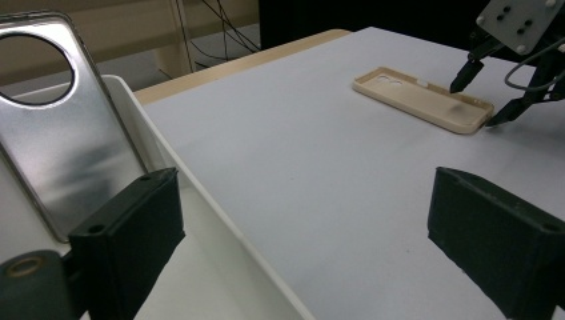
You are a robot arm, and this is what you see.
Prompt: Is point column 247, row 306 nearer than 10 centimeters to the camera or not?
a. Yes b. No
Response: b

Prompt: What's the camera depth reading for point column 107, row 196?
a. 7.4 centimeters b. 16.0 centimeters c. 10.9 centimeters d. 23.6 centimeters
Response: d

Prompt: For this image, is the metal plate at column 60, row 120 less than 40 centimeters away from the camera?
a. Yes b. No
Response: a

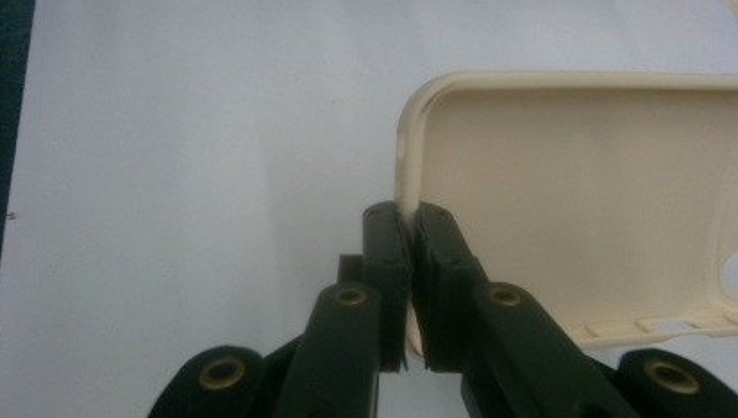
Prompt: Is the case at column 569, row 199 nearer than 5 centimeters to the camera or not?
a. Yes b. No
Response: b

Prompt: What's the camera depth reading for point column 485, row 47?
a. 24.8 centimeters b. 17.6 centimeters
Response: a

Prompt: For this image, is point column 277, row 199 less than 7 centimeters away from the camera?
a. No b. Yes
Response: a

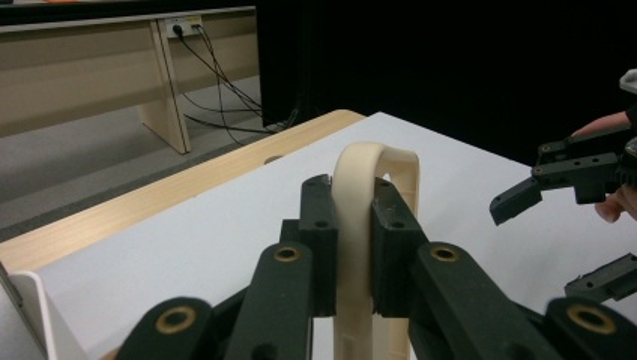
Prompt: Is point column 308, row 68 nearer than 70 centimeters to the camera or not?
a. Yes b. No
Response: b

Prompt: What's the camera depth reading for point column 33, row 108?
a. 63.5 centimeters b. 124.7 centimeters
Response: b

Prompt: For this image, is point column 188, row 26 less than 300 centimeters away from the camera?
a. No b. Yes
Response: b

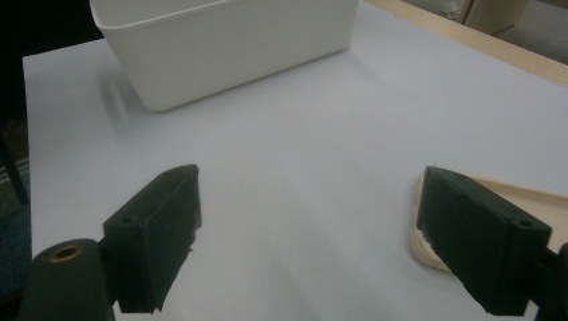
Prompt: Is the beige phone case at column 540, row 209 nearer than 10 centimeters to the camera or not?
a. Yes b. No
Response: b

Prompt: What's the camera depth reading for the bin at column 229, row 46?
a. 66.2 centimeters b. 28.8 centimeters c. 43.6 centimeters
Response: b

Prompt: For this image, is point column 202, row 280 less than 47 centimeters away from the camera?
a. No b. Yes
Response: b

